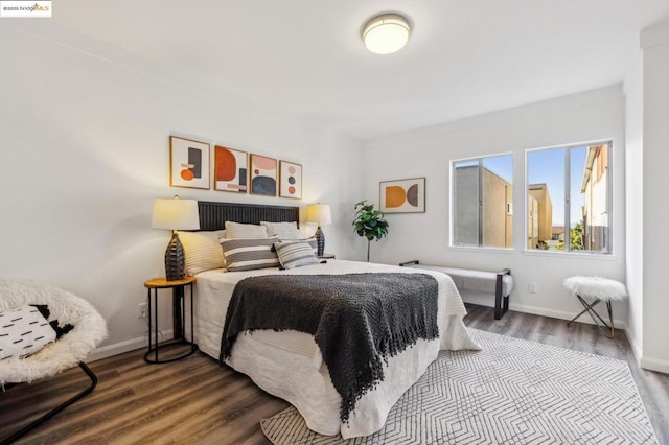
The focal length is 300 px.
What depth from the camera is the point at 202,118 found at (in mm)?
3152

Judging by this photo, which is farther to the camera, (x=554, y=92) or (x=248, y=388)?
(x=554, y=92)

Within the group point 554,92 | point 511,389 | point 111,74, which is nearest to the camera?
point 511,389

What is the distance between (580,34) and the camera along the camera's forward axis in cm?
235

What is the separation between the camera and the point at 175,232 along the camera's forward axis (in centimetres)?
267

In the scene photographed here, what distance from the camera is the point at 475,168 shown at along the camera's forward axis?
4.35 meters

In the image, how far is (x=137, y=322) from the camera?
2.70 meters

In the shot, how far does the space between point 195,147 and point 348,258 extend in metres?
2.93

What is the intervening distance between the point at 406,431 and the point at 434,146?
12.9ft

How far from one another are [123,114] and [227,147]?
988 millimetres

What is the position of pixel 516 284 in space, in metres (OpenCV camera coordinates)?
(2.35, 0.80, 3.87)

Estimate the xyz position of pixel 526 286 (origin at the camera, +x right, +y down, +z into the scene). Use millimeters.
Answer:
(2427, 814, 3791)

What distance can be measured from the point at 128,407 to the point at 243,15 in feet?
8.82

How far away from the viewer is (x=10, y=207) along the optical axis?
2092mm

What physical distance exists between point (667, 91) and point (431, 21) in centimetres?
185

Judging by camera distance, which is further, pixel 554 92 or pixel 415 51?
pixel 554 92

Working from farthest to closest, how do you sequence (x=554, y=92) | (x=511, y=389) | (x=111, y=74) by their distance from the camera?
(x=554, y=92), (x=111, y=74), (x=511, y=389)

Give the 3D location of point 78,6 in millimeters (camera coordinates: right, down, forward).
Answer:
(-1748, -1476, 2049)

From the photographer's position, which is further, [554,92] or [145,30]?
[554,92]

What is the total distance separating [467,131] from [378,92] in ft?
5.39

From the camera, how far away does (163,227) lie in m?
2.45

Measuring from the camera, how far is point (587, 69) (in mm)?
2873

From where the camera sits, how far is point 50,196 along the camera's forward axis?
225cm
